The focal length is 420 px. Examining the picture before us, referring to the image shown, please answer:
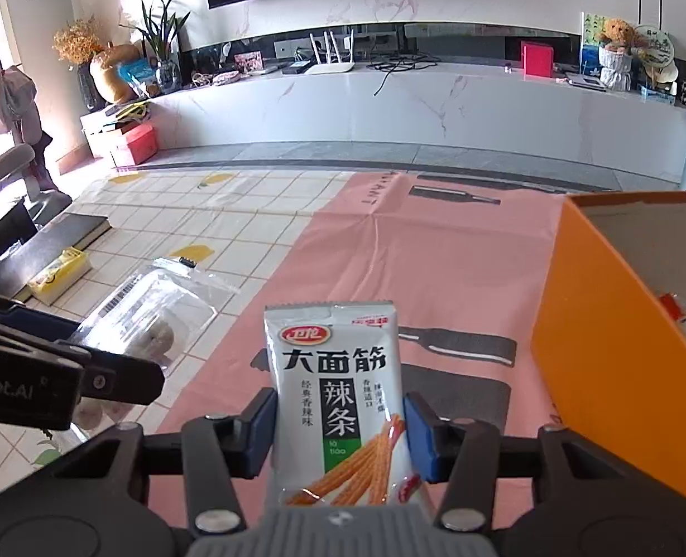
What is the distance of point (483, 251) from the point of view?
13.92 inches

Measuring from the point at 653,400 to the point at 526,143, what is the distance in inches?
60.36

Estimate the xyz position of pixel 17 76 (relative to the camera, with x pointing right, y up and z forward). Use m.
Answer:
(-1.317, 0.853, 1.177)

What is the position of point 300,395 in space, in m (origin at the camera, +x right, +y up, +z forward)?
(-0.014, -0.038, 0.134)

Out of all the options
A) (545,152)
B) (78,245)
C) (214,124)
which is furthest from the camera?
(214,124)

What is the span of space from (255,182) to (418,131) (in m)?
1.204

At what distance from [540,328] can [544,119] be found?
1.412 meters

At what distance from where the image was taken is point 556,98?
1.289 m

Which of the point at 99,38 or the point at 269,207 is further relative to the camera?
the point at 99,38

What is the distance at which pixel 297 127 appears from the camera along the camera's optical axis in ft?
5.634

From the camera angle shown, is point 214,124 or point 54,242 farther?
point 214,124

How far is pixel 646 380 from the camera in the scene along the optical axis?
0.138 meters

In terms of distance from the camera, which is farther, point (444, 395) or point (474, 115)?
point (474, 115)

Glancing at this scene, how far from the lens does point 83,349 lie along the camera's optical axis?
4.61 inches

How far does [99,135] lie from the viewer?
6.248ft

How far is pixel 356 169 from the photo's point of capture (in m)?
1.476

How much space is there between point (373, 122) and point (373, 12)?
1.682 ft

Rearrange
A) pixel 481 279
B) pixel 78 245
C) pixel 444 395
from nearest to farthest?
pixel 444 395 → pixel 481 279 → pixel 78 245

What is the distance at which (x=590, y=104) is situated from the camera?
1.249 meters

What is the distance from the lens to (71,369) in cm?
9.2

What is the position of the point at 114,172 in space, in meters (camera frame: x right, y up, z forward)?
(-1.200, 0.578, 1.944)

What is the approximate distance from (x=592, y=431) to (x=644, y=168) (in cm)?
160.2

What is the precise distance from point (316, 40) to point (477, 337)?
1763 mm
